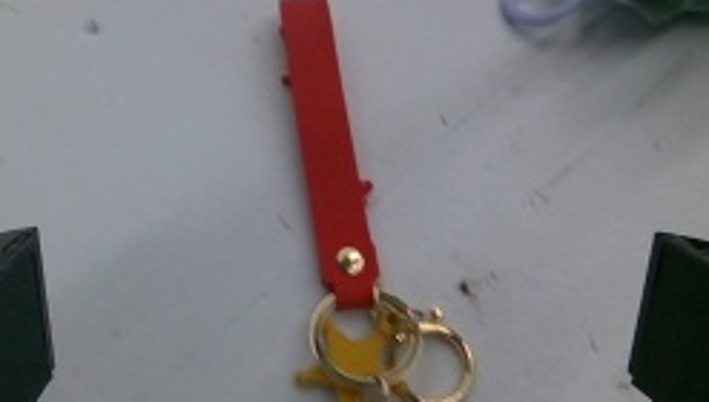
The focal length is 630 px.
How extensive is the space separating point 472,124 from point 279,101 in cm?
6.5

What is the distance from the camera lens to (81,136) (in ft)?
0.641

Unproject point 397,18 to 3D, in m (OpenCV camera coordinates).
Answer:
(0.015, -0.066, 0.232)

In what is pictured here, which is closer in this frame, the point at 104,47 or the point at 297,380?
the point at 297,380

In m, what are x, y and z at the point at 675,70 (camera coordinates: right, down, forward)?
(0.112, -0.046, 0.236)

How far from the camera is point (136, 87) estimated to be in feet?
0.675

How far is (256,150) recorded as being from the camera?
0.659 ft

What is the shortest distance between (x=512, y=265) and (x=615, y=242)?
0.035 m

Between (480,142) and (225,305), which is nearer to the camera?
(225,305)

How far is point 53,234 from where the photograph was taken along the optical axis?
180mm

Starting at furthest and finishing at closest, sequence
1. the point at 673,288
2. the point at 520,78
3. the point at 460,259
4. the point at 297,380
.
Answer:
the point at 520,78 > the point at 460,259 > the point at 297,380 > the point at 673,288

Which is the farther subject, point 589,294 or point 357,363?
point 589,294

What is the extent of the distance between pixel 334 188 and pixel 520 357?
0.238 ft

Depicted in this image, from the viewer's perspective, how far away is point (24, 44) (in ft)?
0.681

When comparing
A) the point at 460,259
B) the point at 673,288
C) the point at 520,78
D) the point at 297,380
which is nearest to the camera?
the point at 673,288

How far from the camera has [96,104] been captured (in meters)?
0.201

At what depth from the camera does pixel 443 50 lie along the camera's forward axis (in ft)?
0.747

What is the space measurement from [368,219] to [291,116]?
0.146ft

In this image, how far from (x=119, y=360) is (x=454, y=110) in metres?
0.134

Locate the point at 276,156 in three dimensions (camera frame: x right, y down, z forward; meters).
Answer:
(-0.025, -0.014, 0.201)

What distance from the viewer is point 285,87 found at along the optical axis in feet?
0.697

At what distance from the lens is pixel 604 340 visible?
18.9cm

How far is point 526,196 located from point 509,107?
0.110ft
